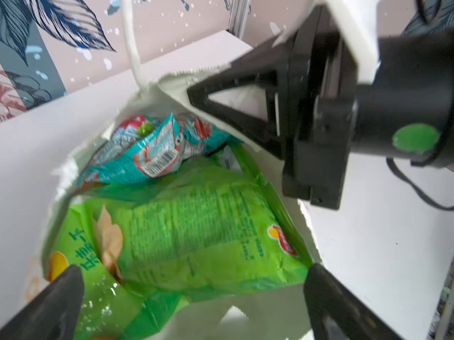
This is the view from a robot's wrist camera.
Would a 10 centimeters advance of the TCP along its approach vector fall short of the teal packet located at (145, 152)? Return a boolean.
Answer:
true
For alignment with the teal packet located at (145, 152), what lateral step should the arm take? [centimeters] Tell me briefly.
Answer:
Maybe 4.3 centimeters to the left.
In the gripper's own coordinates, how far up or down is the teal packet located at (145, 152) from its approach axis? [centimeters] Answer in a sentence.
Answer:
It's 2.2 centimeters down in the gripper's frame.
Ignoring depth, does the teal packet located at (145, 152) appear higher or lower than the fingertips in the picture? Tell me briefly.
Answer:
The teal packet located at (145, 152) is higher in the picture.
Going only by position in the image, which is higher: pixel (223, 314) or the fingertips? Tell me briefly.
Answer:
In the image, the fingertips appear higher than pixel (223, 314).
